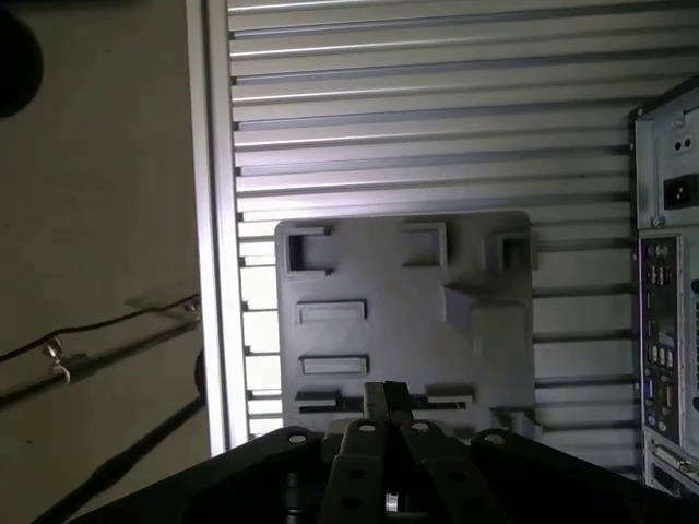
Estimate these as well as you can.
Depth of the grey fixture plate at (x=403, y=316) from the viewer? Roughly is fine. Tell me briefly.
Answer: Estimated at 368 mm.
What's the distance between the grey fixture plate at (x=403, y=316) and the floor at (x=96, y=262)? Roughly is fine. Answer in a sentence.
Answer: It comes to 1128 mm.
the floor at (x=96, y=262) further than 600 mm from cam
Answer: yes
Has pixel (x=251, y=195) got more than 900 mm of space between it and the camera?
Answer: no
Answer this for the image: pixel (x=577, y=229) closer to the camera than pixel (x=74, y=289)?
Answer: yes
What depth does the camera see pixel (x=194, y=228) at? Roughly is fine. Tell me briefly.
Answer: 1182 mm.
